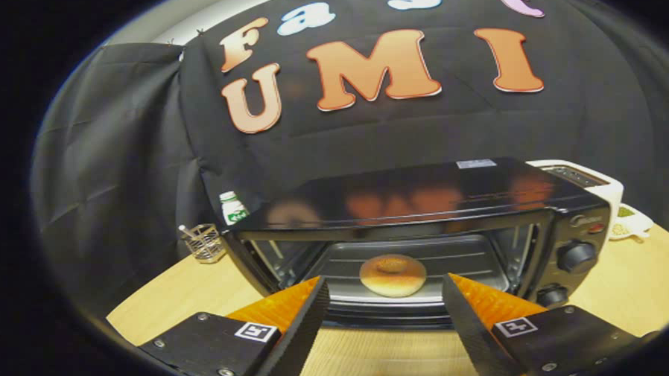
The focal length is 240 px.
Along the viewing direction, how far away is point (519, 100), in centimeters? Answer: 50.8 cm
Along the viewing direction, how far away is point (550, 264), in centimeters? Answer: 12.0 cm
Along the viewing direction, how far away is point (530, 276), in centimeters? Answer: 13.8 cm
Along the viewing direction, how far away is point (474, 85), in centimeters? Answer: 55.2 cm
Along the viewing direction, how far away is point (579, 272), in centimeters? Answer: 10.2 cm
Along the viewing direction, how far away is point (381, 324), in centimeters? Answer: 21.8 cm
